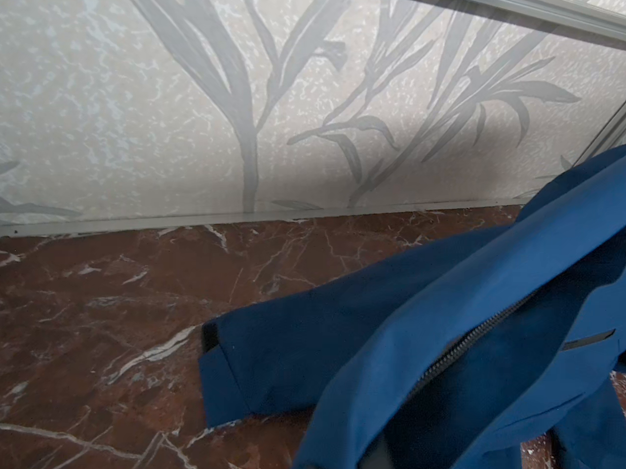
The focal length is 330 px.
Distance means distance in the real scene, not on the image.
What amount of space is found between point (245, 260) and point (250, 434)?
8.92 inches

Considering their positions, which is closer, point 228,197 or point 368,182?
point 228,197

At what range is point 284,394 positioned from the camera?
1.312 feet

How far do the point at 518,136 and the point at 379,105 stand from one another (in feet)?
1.166

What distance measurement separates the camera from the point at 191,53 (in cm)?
41.7

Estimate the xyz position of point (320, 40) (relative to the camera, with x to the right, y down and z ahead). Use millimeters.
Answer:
(11, -245, 437)

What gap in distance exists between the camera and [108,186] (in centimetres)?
52.7

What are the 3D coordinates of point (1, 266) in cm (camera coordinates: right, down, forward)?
(-39.2, 3.6, 47.6)

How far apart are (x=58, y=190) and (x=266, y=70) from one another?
33.3cm

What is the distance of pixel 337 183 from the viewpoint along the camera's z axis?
0.633 meters

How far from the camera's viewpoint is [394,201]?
70.9 centimetres

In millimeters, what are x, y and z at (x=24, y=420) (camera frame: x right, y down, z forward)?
(-284, 173, 379)

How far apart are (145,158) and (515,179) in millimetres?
783

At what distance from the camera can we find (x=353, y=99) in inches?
20.16

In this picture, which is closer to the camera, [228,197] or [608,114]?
[228,197]

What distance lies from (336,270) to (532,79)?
494 mm

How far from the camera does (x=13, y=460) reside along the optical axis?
1.176 ft

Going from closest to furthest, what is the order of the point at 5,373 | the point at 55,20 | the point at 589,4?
the point at 55,20 → the point at 5,373 → the point at 589,4

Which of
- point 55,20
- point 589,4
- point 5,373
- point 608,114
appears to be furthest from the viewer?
point 608,114

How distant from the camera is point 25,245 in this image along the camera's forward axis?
0.499 meters

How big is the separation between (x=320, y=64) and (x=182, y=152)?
0.774ft

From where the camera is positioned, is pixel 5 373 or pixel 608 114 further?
pixel 608 114

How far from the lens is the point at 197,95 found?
45.8cm
